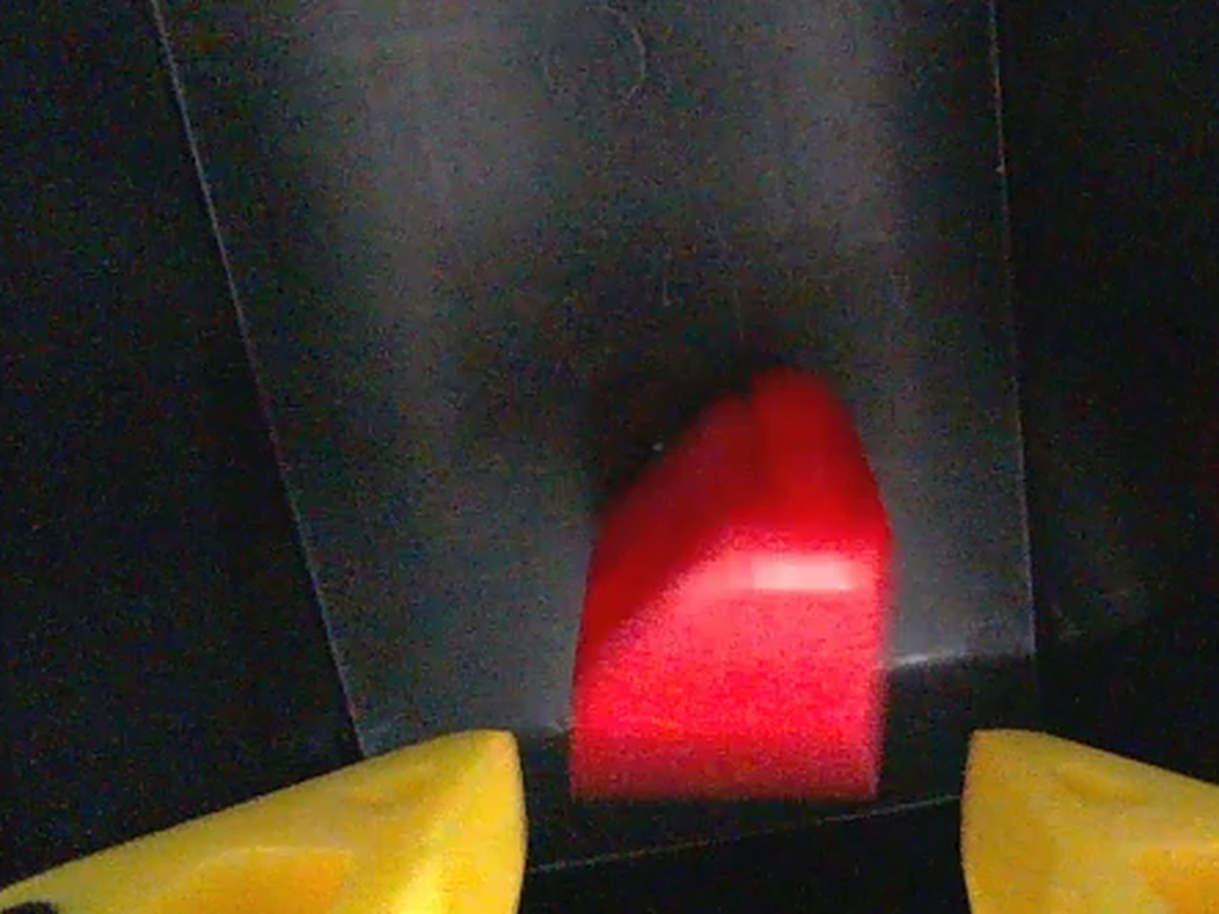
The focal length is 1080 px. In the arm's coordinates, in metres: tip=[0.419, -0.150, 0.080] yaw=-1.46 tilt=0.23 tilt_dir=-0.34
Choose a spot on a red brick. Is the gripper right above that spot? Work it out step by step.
Red brick: pixel (730, 609)
Spot straight below the gripper: (726, 688)
Gap right in the image ≈ 0.001 m
Gap up in the image ≈ 0.008 m
Image right, in the arm's axes = (cos(yaw), sin(yaw)) = (cos(-1.46), sin(-1.46)) = (0.111, -0.994)
Image up, in the arm's axes = (-sin(yaw), cos(yaw)) = (0.994, 0.111)
Move = gap right * image right + gap up * image up = 0.001 * (0.111, -0.994) + 0.008 * (0.994, 0.111) = (0.008, 0.000) m
Target = tip + move = (0.419, -0.150) + (0.008, 0.000) = (0.427, -0.150) m
Length of the move = sqrt(0.008^2 + 0.000^2) = 0.008 m
Lined up (within 0.02 m)? 0.008 < 0.02, so yes
